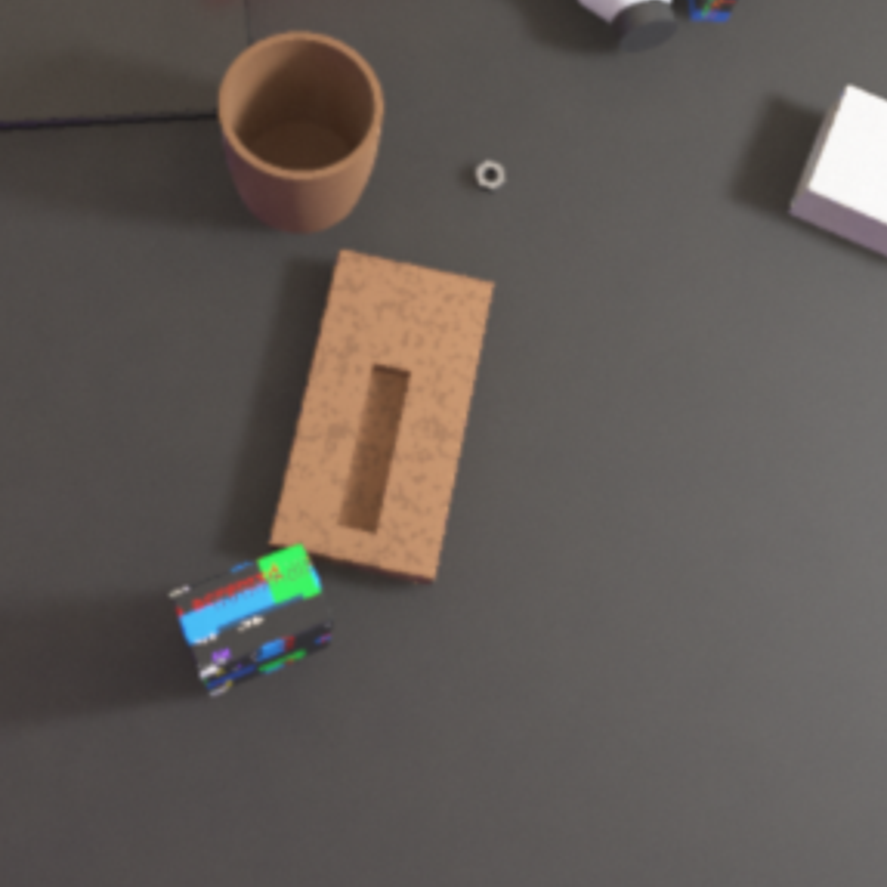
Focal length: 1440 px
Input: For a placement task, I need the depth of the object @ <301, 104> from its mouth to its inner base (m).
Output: 0.071
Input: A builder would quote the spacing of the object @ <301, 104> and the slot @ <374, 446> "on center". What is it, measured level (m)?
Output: 0.145
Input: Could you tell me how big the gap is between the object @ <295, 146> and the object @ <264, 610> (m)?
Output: 0.162
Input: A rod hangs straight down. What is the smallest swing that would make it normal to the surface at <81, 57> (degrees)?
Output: 0
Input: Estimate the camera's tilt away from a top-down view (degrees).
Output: 16
